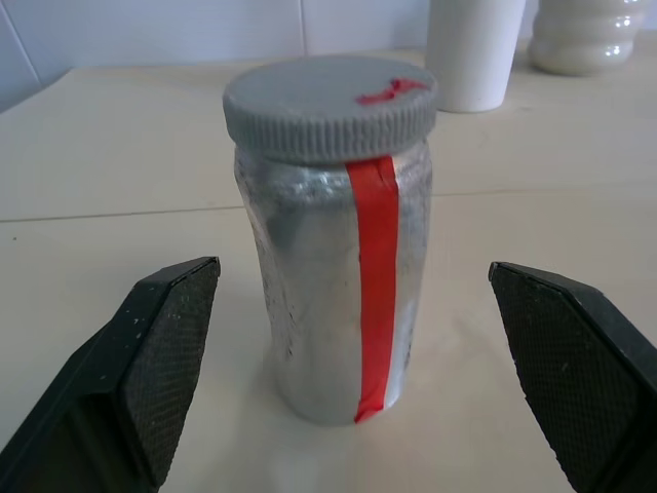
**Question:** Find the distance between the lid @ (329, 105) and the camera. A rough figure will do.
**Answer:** ~3 inches

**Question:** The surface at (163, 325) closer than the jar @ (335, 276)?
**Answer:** yes

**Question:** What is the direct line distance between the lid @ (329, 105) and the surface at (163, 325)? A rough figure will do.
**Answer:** ~2 inches

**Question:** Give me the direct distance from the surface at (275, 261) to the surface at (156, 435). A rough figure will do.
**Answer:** ~2 inches

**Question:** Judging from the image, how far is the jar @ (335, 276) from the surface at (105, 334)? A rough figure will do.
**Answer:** ~2 inches

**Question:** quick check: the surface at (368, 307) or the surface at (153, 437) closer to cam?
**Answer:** the surface at (153, 437)

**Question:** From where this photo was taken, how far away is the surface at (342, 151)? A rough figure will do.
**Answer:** ~3 inches

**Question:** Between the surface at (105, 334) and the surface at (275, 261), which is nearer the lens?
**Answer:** the surface at (105, 334)

